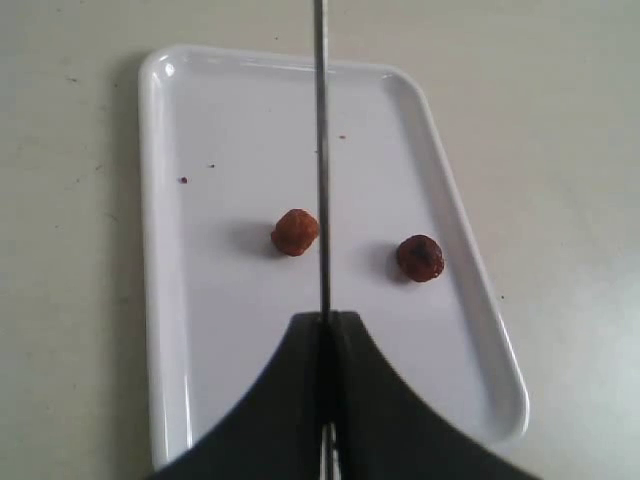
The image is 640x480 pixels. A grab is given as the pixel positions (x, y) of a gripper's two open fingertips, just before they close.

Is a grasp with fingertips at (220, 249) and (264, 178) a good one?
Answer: No

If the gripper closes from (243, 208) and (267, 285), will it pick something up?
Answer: No

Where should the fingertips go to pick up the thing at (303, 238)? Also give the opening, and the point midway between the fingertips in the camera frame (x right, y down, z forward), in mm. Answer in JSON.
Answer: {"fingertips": [[283, 285], [293, 196]], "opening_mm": 55, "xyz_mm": [-16, 12, 273]}

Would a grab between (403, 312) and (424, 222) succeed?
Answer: Yes

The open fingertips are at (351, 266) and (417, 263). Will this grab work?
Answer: No

